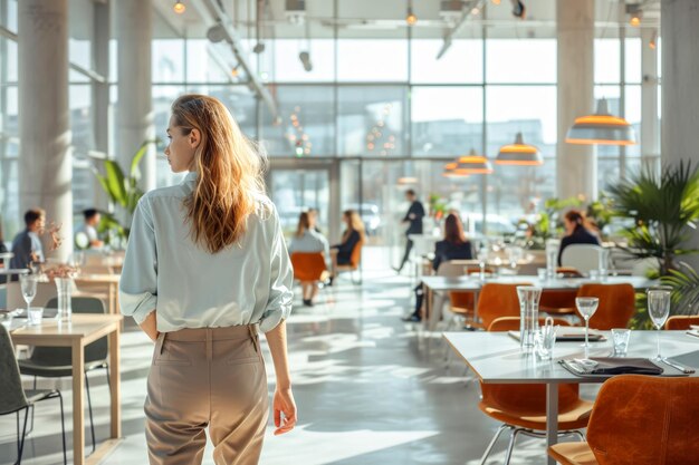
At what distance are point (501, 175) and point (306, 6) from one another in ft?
16.5

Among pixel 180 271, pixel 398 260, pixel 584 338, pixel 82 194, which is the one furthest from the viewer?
pixel 398 260

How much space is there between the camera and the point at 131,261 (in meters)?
2.36

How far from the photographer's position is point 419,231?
16547mm

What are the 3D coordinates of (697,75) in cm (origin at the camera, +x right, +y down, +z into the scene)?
(249, -113, 660)

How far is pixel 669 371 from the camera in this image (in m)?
3.08

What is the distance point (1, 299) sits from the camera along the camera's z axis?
5879mm

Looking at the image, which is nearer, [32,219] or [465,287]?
[465,287]

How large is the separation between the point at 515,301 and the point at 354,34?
12819 mm

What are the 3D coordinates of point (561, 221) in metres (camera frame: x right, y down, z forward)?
(3.15, -0.17, 13.73)

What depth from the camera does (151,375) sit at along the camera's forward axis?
2369 millimetres

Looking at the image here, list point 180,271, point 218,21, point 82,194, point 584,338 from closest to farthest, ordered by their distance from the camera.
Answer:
1. point 180,271
2. point 584,338
3. point 218,21
4. point 82,194

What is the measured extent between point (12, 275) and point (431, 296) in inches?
155

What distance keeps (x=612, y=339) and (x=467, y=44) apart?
1506 cm

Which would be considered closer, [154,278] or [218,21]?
[154,278]

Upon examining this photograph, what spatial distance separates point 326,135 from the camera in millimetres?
18203

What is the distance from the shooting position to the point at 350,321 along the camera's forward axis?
10.5m

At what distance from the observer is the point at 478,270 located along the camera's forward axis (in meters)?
8.82

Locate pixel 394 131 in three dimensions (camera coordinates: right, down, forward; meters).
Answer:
(0.89, -2.01, 18.23)

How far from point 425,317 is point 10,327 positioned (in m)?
5.82

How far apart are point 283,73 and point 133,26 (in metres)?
4.83

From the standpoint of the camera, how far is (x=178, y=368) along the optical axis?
7.59 ft

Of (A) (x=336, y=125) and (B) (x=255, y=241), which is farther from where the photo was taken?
(A) (x=336, y=125)
